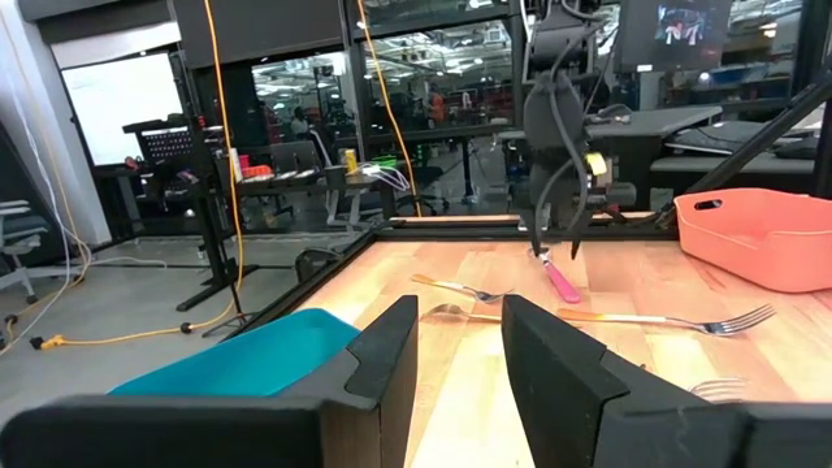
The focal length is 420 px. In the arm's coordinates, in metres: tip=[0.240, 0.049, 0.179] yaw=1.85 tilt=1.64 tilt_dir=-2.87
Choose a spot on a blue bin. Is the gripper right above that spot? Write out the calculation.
Blue bin: at (264, 359)
Going straight down, the gripper lands: below the picture
Offset right in the picture ≈ -0.182 m
Offset up in the picture ≈ 0.275 m
Picture right, in the arm's axes = (cos(yaw), sin(yaw)) = (cos(1.85), sin(1.85)) = (-0.276, 0.961)
Picture up, in the arm's axes = (-sin(yaw), cos(yaw)) = (-0.961, -0.276)
Move = offset right × picture right + offset up × picture up = -0.182 × (-0.276, 0.961) + 0.275 × (-0.961, -0.276) = (-0.214, -0.251) m
Goal = tip + move = (0.240, 0.049) + (-0.214, -0.251) = (0.026, -0.202) m
Length of the move = √((-0.214)² + (-0.251)²) = 0.330 m
Lined up (within 0.02 m)? 0.330 ≥ 0.02, so no
